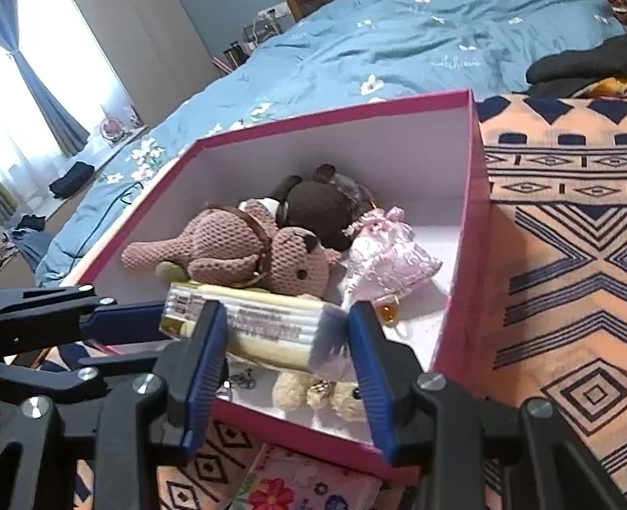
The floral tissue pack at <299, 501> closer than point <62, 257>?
Yes.
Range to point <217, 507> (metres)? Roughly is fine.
Around 0.21 metres.
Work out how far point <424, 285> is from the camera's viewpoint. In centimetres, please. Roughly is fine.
27 centimetres.
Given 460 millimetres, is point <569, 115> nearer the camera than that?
Yes.
